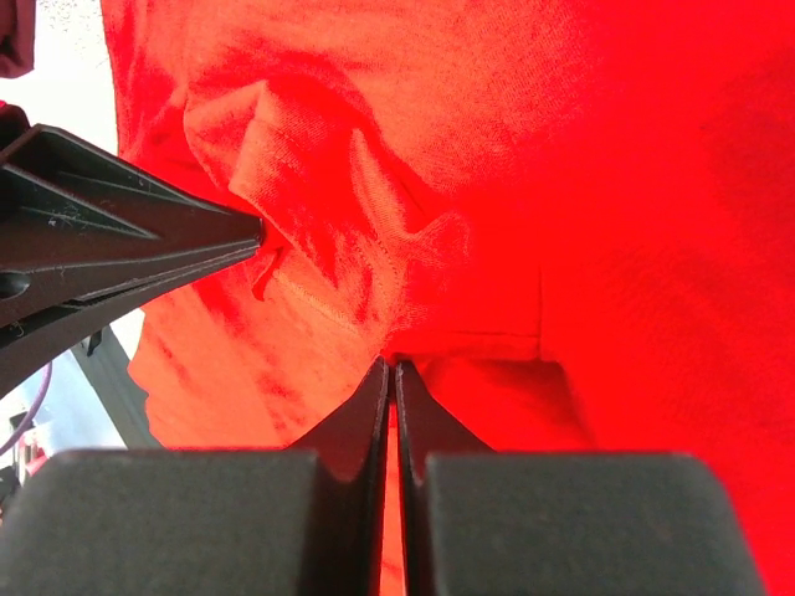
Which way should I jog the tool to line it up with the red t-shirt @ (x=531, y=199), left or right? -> Right, that's it.
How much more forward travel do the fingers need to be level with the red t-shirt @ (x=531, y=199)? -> Something like 0.7 in.
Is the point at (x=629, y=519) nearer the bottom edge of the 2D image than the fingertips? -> Yes.
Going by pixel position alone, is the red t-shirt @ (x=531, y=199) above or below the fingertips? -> In the frame, the red t-shirt @ (x=531, y=199) is above the fingertips.
